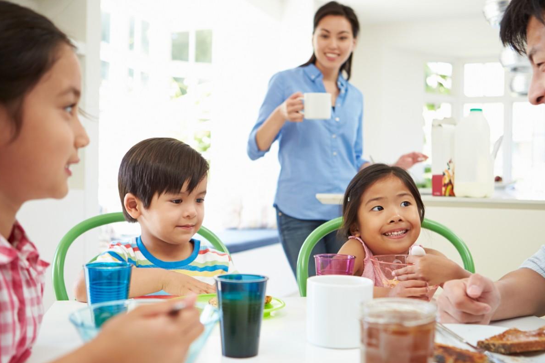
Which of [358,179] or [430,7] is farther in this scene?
[430,7]

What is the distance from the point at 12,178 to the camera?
0.69 meters

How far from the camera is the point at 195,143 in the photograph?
554 centimetres

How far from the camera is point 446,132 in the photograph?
2954mm

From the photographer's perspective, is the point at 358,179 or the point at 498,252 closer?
the point at 358,179

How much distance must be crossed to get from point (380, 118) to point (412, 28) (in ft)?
3.98

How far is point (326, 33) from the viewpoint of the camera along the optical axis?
2.67 meters

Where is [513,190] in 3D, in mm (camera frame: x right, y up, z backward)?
(1990, -76, -4696)

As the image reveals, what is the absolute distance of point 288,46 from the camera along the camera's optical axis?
6.25 m

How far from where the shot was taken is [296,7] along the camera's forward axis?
6275 mm

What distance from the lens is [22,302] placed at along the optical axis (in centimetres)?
71

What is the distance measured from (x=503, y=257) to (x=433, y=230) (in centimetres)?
115

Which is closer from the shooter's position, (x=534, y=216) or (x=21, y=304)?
(x=21, y=304)

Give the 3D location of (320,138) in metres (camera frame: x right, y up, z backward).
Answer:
(0.23, 0.20, -2.72)

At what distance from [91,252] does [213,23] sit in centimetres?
352

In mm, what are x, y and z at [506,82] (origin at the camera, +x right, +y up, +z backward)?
(3155, 1336, -7708)

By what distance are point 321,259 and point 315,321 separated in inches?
7.1

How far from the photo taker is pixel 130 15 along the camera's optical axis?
16.1 feet

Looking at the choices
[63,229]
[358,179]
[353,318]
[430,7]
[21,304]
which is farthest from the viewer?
[430,7]

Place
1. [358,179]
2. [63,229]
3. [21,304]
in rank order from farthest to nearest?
[63,229] > [358,179] > [21,304]

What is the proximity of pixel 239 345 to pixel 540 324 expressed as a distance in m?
0.57

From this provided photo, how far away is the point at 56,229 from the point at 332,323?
2.00 meters

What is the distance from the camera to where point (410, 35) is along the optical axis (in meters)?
7.39
